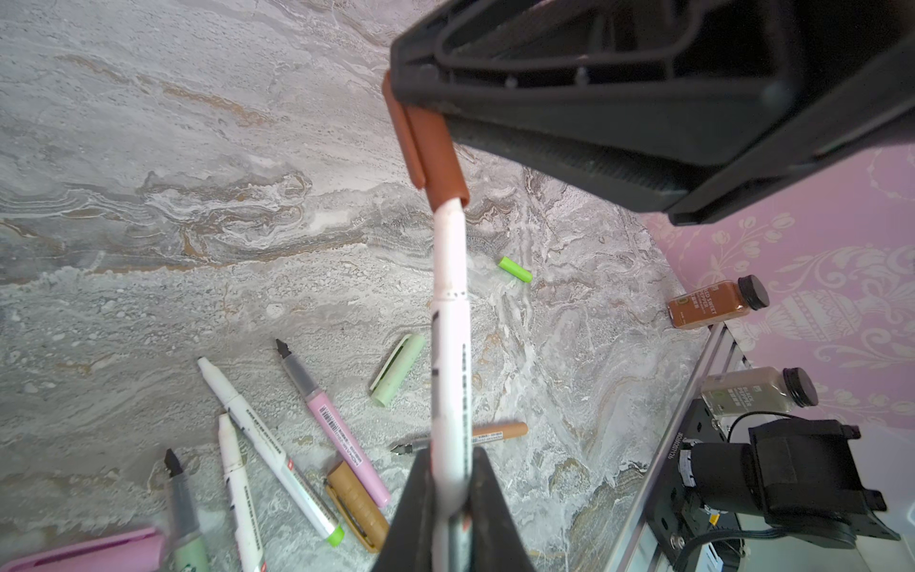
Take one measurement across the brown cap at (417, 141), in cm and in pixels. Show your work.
Actual span ≈ 1.3 cm
Edges: (400, 147), (448, 131)
Span in the image = √((448 − 400)² + (147 − 131)²) = 51 px
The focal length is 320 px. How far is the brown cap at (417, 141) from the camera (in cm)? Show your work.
Distance = focal length × actual span / span in the image = 320 × 1.3 / 51 = 8.2 cm
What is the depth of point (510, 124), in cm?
7.9
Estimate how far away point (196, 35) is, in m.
0.263
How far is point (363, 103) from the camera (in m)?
0.328
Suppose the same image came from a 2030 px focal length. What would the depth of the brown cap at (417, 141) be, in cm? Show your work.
Distance = focal length × actual span / span in the image = 2030 × 1.3 / 51 = 51.7 cm
